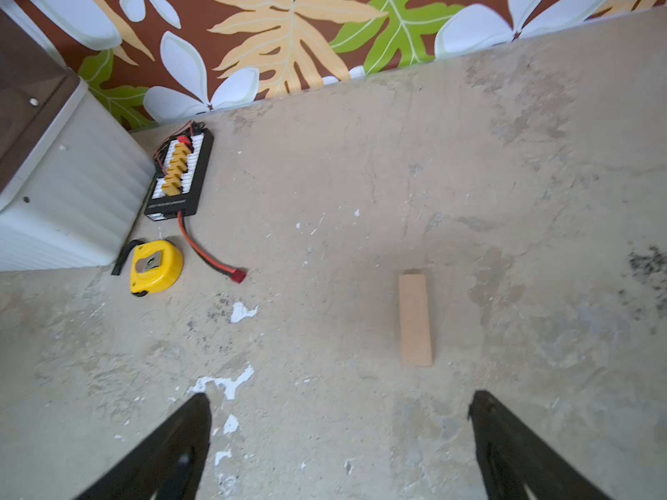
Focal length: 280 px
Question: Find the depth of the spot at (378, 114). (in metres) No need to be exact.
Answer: 0.38 m

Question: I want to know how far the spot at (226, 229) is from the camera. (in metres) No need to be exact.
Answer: 0.36 m

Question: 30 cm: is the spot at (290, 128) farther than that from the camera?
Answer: yep

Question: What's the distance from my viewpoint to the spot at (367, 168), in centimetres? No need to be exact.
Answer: 35 cm

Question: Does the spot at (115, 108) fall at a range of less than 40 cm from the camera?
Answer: nope

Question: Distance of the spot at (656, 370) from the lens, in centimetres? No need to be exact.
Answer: 20 cm

